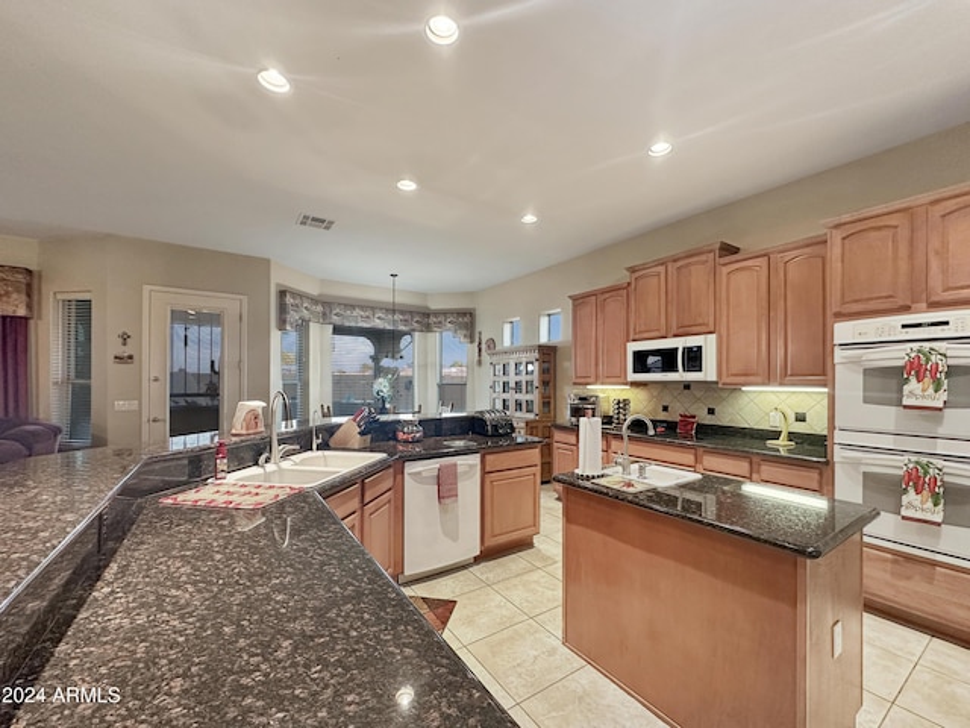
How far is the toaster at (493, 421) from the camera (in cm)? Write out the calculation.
Endpoints: (471, 424), (514, 424)
Actual span ≈ 36.4 cm
Apparent span = 514 - 471 = 43 px
Focal length ≈ 420 px
Depth = focal length × actual span / apparent span = 420 × 36.4 / 43 = 355.5 cm
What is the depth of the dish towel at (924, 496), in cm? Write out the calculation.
Endpoints: (921, 458), (921, 522)
Actual span ≈ 33.1 cm
Apparent span = 522 - 458 = 64 px
Depth = focal length × actual span / apparent span = 420 × 33.1 / 64 = 217.2 cm
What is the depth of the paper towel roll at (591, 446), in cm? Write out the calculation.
Endpoints: (590, 417), (589, 476)
Actual span ≈ 30.1 cm
Apparent span = √((590 - 589)² + (476 - 417)²) = 59 px
Depth = focal length × actual span / apparent span = 420 × 30.1 / 59 = 214.3 cm
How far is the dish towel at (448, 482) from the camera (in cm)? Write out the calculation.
Endpoints: (447, 463), (448, 500)
Actual span ≈ 25.9 cm
Apparent span = √((448 - 447)² + (500 - 463)²) = 37 px
Depth = focal length × actual span / apparent span = 420 × 25.9 / 37 = 294.0 cm
